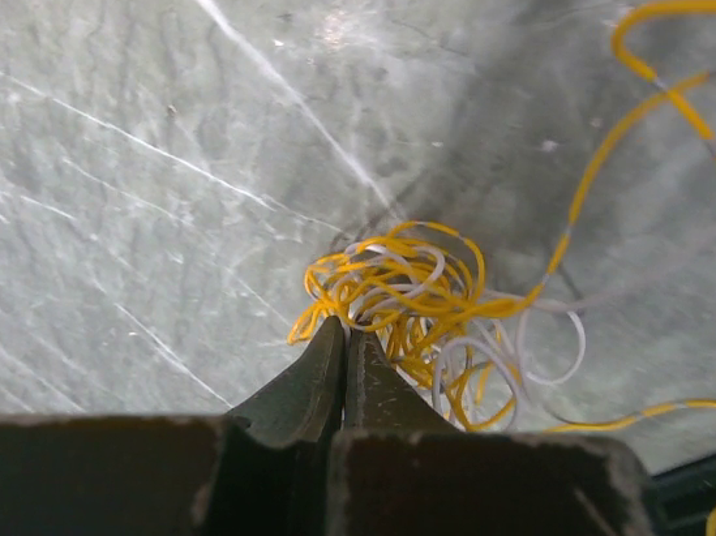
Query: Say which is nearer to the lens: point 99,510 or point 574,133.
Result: Point 99,510 is closest.
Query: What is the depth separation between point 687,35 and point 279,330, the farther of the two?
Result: 3.7 inches farther.
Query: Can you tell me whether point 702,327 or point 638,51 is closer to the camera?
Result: That would be point 638,51.
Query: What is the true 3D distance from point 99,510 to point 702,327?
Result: About 6.0 inches apart.
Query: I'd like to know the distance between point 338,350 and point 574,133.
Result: Just about 2.8 inches.
